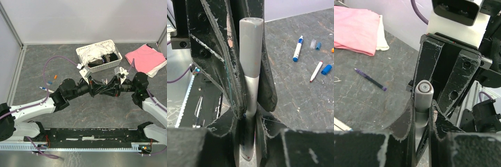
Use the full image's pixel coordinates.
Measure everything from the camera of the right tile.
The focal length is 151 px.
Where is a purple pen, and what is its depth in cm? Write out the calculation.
Position in the image: (370, 79)
Edge pixels: (354, 68), (386, 90)
Span in pixels = sqrt((386 - 354)^2 + (90 - 68)^2) = 39 px
Physical span: about 12.2 cm
Depth = focal length * physical span / span in pixels = 151 * 12.2 / 39 = 47.2 cm
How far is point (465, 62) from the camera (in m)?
0.143
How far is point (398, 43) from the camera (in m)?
0.660
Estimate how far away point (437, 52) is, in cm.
14.7
